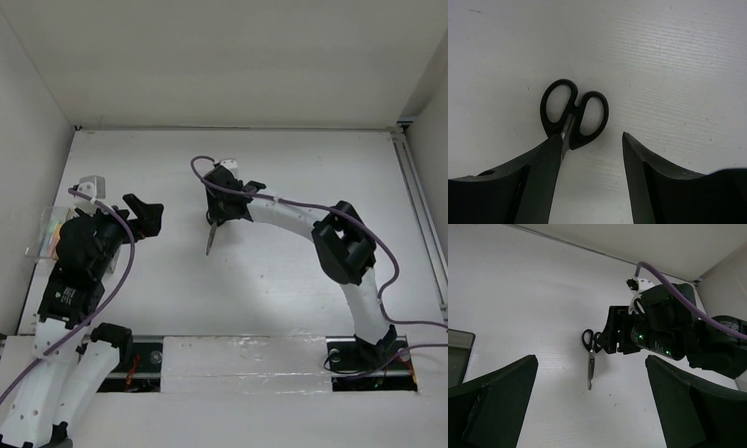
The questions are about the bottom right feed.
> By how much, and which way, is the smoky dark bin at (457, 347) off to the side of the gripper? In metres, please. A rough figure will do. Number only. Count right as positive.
-0.26
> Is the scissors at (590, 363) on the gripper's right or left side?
left
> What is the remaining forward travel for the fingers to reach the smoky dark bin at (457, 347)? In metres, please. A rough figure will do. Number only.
0.12
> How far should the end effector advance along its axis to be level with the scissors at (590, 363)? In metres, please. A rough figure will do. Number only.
0.16
